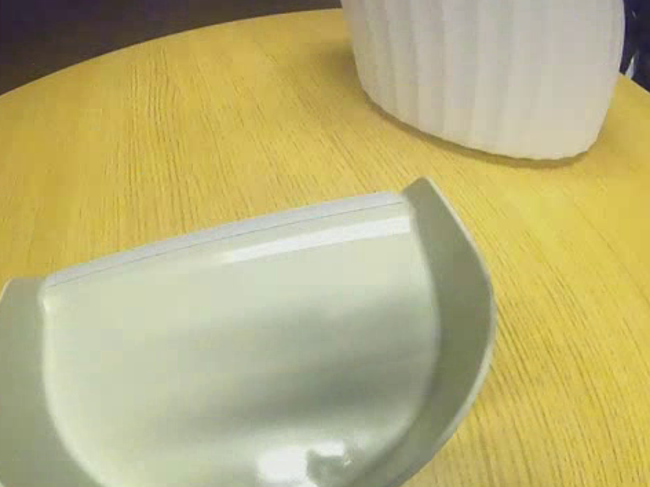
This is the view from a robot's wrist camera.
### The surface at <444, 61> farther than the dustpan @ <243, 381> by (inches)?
2.9

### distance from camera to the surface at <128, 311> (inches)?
6.6

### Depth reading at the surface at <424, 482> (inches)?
5.4

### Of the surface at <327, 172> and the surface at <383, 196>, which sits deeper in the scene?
surface at <327, 172>

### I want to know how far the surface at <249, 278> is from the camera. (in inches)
7.0

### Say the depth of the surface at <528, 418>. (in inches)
6.1

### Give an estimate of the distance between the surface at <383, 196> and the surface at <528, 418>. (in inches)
4.8

